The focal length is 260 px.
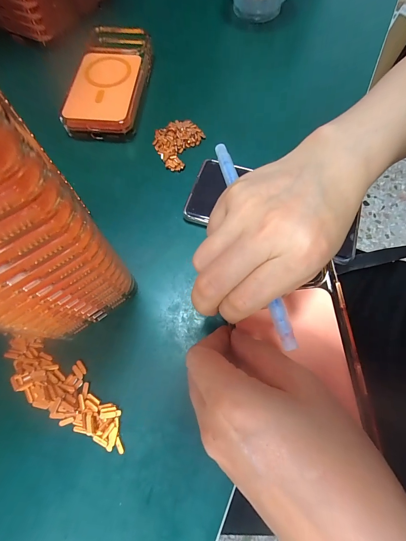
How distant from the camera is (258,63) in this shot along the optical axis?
0.46m

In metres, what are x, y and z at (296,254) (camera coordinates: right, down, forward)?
(0.047, -0.008, 0.128)

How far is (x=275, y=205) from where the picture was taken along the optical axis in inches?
5.42

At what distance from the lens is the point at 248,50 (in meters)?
0.43

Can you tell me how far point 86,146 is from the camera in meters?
0.29

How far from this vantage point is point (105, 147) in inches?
11.50

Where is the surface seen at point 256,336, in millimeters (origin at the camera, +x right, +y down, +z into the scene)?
(35, 43, 168)

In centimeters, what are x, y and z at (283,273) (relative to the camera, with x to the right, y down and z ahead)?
(4.1, 0.1, 13.1)

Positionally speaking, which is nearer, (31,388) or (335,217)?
(335,217)

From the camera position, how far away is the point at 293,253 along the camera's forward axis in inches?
5.06

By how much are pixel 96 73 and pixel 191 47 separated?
9.34 inches

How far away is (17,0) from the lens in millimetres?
314

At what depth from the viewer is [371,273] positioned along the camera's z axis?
38.6cm

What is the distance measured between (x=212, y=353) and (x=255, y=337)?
34mm

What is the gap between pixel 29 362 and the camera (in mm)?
203

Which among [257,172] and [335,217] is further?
[257,172]

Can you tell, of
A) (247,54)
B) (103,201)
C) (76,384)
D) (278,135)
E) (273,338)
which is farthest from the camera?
(278,135)

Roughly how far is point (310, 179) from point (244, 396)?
0.401 feet

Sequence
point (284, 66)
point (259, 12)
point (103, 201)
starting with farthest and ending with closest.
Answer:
point (284, 66) → point (259, 12) → point (103, 201)

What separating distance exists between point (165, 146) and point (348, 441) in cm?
29.5

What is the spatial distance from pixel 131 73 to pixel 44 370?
32.5 cm

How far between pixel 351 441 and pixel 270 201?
119 millimetres

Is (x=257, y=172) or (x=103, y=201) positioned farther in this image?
(x=103, y=201)
